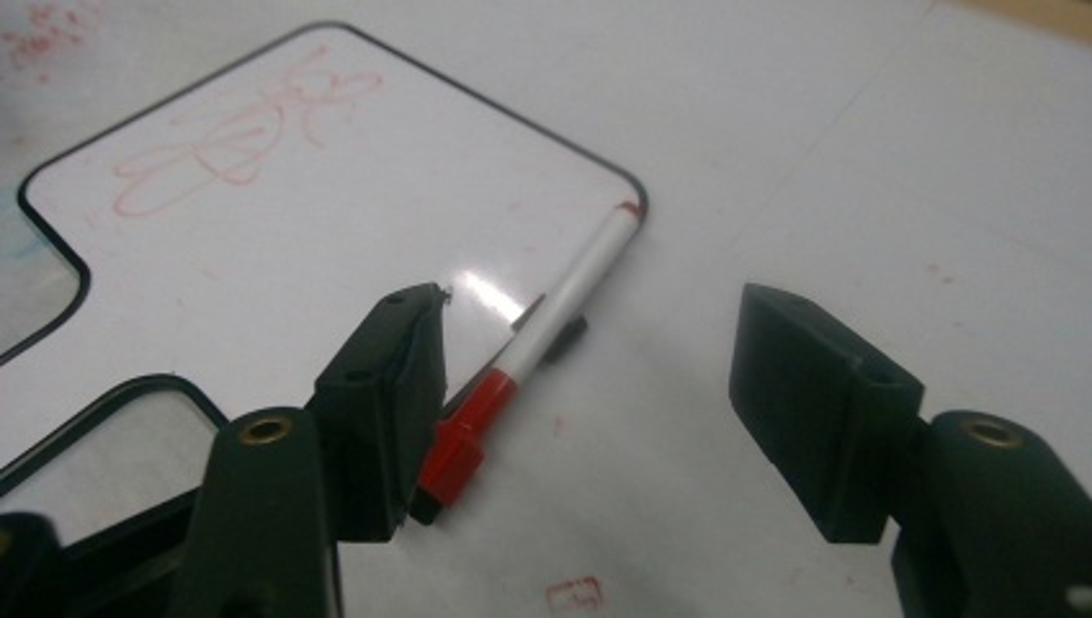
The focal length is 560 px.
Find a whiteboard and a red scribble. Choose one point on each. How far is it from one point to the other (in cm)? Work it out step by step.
Whiteboard: at (323, 184), depth ≈ 21.5 cm
Red scribble: at (243, 122), depth ≈ 23.7 cm
Difference across the image ≈ 5.3 cm
Depth difference = 23.7 - 21.5 = 2.2 cm
Distance = √(difference across the image² + depth difference²) = √(5.3² + 2.2²) = 5.7 cm
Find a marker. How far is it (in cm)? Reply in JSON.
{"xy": [457, 457], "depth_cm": 15.2}
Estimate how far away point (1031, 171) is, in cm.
22.1
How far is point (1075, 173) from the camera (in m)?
0.220
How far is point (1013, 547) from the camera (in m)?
0.053
